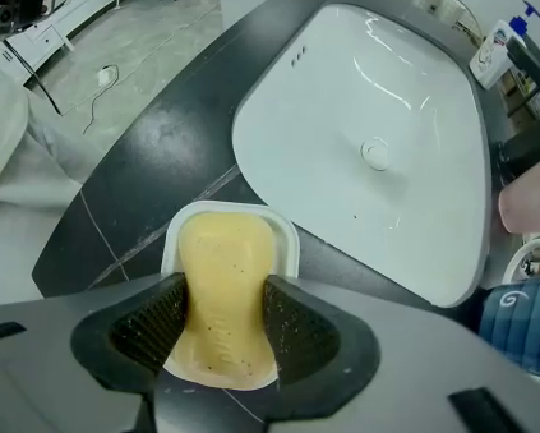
Checking: how far is the white sink located at (375, 142) from my camera right now (m)? Leave out the unit. 0.164
Locate a dark desk and estimate the distance from the camera (m). (138, 179), 0.128 meters
Give me the depth of the spot at (253, 104). Measure in m. Leave out the unit. 0.150
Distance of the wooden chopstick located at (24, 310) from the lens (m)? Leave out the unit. Not in view
